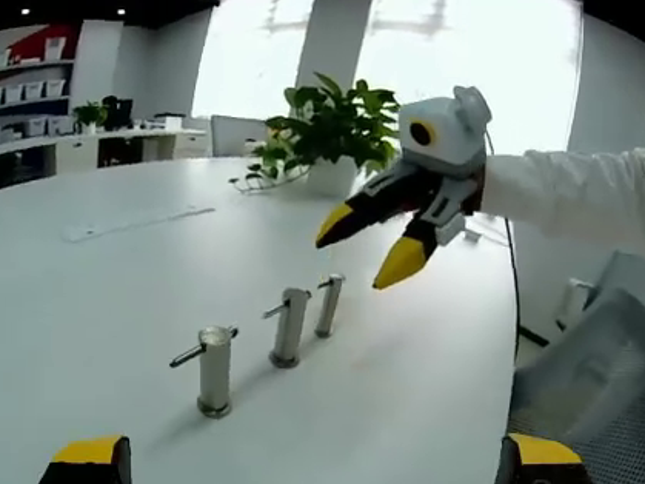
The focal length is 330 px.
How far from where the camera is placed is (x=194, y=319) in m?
0.288

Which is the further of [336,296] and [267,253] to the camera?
[267,253]

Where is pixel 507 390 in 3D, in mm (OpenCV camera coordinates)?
(200, 148, 281)

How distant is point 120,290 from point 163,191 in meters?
0.454

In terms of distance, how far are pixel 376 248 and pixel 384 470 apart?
1.467 ft

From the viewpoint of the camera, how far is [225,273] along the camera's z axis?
0.388 m

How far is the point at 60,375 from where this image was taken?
17.7 centimetres

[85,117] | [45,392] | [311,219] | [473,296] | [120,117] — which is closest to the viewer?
[45,392]

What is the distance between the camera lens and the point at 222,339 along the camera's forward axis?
178 mm

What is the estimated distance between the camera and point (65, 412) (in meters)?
0.150

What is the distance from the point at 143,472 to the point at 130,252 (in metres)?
0.321

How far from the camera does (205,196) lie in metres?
0.701

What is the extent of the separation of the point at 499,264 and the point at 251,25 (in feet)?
12.737

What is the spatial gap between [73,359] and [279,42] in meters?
3.693

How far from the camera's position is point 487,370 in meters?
0.309

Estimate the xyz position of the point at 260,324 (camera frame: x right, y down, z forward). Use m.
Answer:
(-0.060, 0.079, 0.306)

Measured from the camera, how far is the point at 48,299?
25.2 centimetres

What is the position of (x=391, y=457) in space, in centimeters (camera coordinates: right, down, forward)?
(5.1, 14.8, 18.9)

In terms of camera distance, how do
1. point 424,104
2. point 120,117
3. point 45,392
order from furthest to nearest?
point 120,117 > point 424,104 > point 45,392

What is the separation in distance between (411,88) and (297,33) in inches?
57.35

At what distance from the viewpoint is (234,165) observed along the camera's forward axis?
119.3 centimetres

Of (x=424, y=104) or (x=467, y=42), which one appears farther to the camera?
(x=467, y=42)

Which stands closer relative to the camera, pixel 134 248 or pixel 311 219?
pixel 134 248
